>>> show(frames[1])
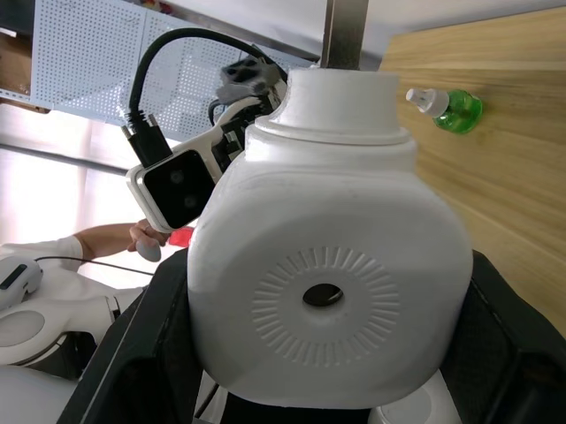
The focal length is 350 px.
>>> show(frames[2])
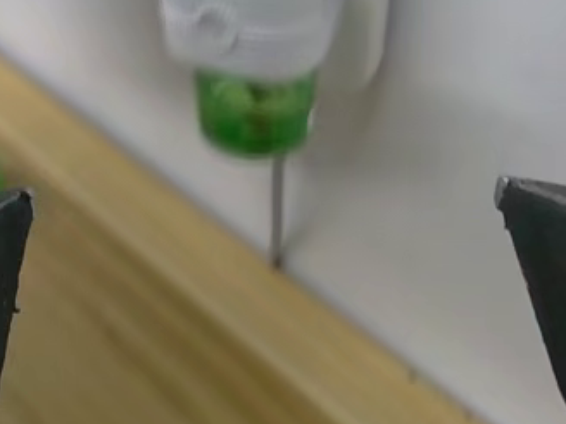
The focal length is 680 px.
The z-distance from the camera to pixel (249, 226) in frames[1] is 63 mm.
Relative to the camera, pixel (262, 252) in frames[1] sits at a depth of 64 mm.
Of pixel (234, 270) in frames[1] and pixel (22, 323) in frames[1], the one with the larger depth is pixel (22, 323) in frames[1].
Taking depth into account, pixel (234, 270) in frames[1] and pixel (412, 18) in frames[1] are 585 mm apart.
